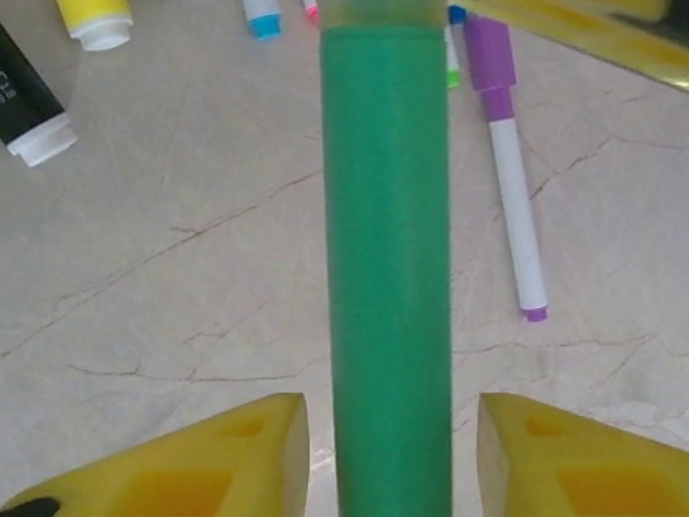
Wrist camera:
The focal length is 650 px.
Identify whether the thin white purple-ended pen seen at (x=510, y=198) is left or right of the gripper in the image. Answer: The answer is right.
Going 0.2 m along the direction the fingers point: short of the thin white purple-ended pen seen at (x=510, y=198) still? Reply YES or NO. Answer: NO
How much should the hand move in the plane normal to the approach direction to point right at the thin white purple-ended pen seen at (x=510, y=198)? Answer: Move the gripper 0.04 m right and 0.03 m down.
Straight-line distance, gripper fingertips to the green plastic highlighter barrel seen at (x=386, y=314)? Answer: Estimated at 0.02 m.
